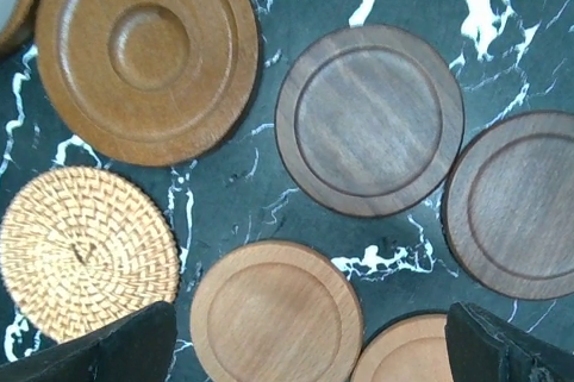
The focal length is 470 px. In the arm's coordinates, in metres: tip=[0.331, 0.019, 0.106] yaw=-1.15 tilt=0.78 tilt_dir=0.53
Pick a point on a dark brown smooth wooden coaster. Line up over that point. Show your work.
Dark brown smooth wooden coaster: at (370, 110)
Where the gripper would land: (332, 274)
Offset right in the image ~ 0.018 m
Offset up in the image ~ 0.079 m
Image right, in the arm's axes = (cos(yaw), sin(yaw)) = (cos(-1.15), sin(-1.15)) = (0.408, -0.913)
Image up, in the arm's axes = (-sin(yaw), cos(yaw)) = (0.913, 0.408)
Move = offset right * image right + offset up * image up = 0.018 * (0.408, -0.913) + 0.079 * (0.913, 0.408) = (0.079, 0.016) m
Goal = tip + move = (0.331, 0.019) + (0.079, 0.016) = (0.410, 0.035) m
Distance to move = sqrt(0.079**2 + 0.016**2) = 0.081 m
Lined up before moving (within 0.02 m)? 0.081 >= 0.02, so no
